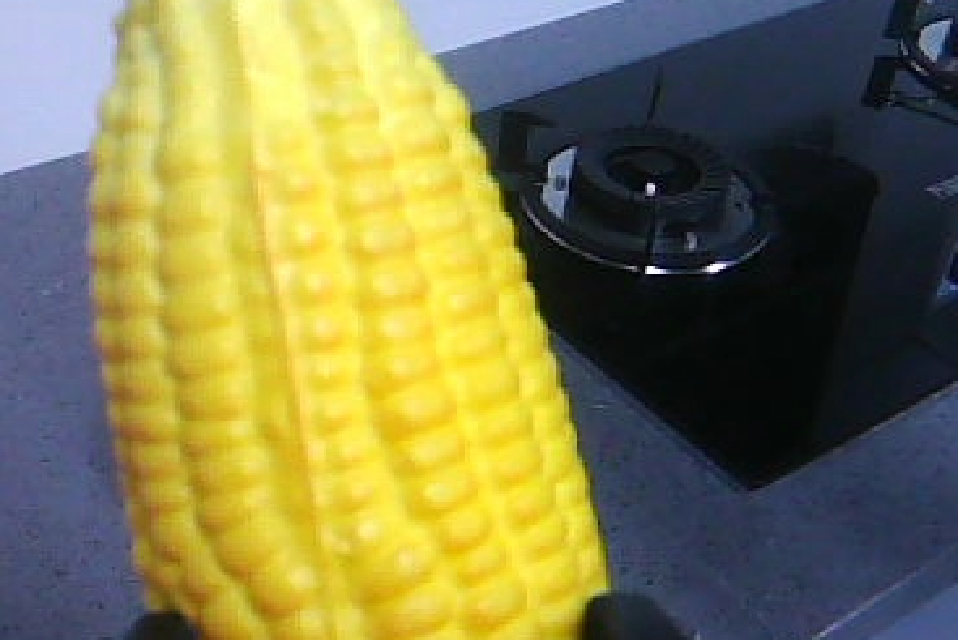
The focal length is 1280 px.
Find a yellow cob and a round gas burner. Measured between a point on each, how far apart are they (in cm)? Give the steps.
Yellow cob: at (358, 487), depth ≈ 10.7 cm
Round gas burner: at (651, 199), depth ≈ 81.9 cm
Gap across the image ≈ 20.9 cm
Depth gap = 81.9 - 10.7 = 71.2 cm
Straight-line distance = sqrt(gap across the image^2 + depth gap^2) = sqrt(20.9^2 + 71.2^2) = 74.2 cm
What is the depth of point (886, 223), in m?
0.871
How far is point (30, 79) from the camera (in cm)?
83.8
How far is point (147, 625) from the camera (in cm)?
11.2
